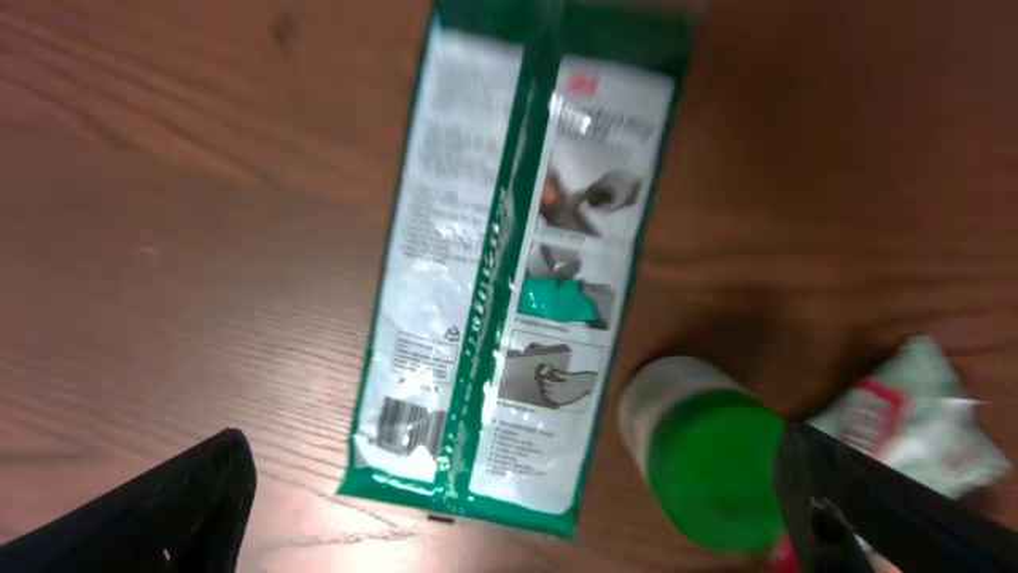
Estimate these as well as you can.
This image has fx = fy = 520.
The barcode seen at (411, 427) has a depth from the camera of 28.6 cm.
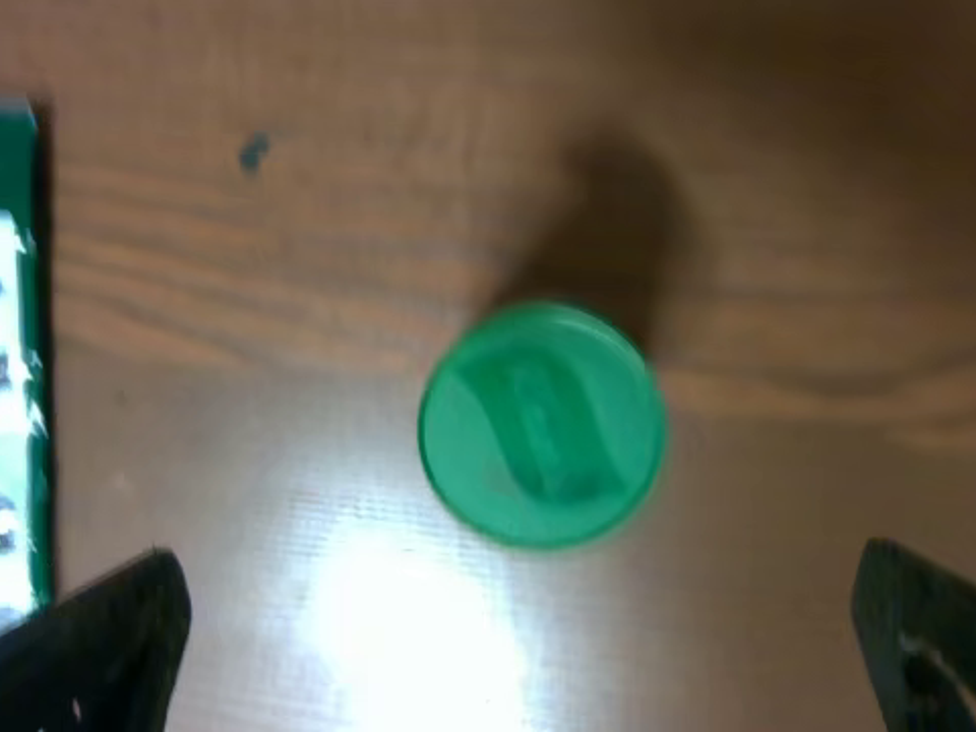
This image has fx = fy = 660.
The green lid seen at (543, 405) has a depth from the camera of 17.1 cm.
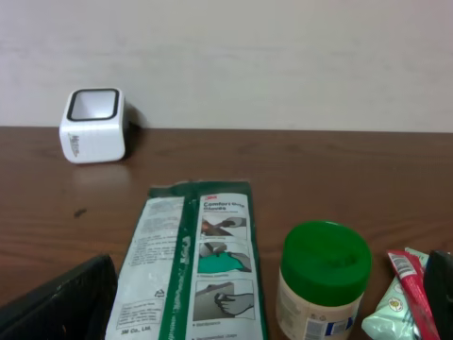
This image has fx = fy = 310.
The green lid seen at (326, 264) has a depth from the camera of 21.6 cm.
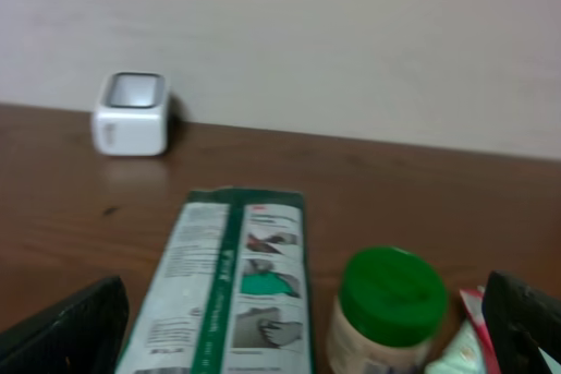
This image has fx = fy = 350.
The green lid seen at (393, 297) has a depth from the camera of 21.6 cm.
